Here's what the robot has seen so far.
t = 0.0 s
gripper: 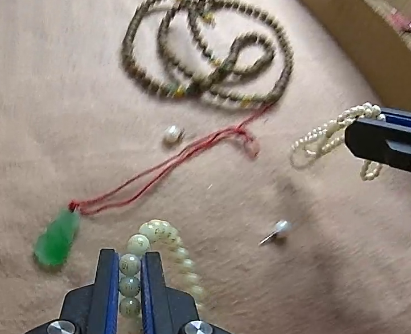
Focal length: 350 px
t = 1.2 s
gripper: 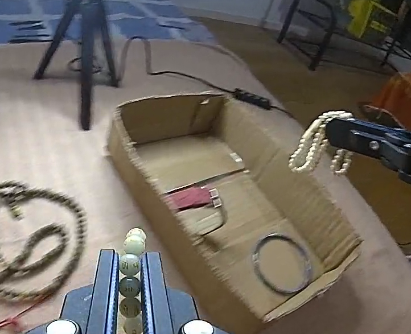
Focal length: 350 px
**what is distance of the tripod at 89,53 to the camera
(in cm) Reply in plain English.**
That's 38.1 centimeters.

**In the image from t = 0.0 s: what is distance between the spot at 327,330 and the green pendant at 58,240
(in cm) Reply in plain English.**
I'd say 15.1 centimeters.

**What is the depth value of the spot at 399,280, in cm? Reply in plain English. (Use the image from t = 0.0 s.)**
The spot at 399,280 sits about 19.7 centimeters away.

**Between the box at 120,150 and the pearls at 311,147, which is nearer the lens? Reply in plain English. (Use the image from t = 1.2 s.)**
I'd say the pearls.

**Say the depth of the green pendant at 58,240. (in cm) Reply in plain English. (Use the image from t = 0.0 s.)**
I'd estimate 15.4 centimeters.

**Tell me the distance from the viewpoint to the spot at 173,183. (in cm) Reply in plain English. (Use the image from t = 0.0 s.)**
Maybe 18.5 centimeters.

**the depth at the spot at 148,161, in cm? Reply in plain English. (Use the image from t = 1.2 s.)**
About 38.9 centimeters.

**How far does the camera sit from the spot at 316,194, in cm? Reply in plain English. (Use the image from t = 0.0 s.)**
Approximately 20.7 centimeters.

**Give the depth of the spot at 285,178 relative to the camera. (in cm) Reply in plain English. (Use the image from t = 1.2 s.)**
39.9 centimeters or so.

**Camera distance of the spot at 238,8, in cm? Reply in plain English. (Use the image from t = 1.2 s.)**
200.3 centimeters or so.

